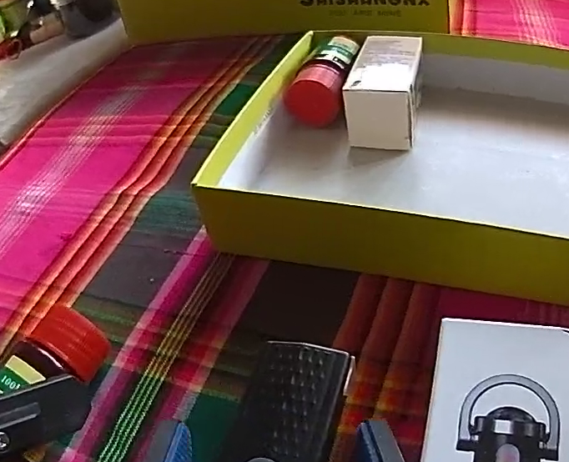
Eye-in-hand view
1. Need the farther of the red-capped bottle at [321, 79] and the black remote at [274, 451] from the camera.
The red-capped bottle.
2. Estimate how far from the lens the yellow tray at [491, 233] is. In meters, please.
Around 0.151 m.
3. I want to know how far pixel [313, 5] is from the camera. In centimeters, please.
Around 35.5 cm.
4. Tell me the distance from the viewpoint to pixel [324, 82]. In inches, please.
Around 9.5 in.
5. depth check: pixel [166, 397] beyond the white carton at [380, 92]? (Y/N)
N.
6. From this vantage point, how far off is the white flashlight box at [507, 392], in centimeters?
Around 11.4 cm.
